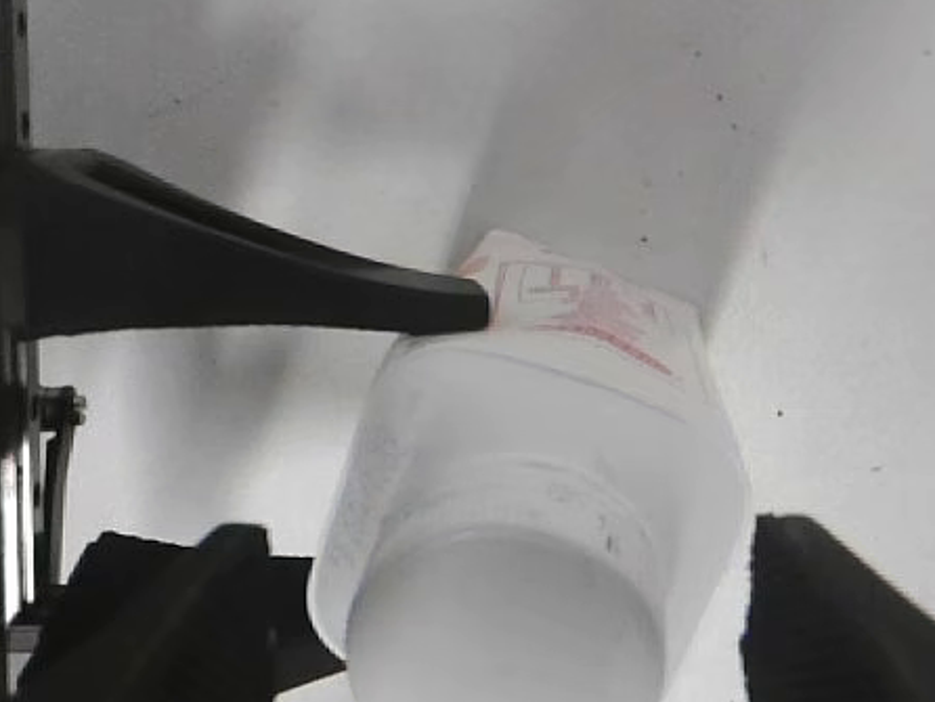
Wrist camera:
Determine how far the end effector tips are from the cap located at (504, 656). Measure in centimeters. Number only. Answer: 0.7
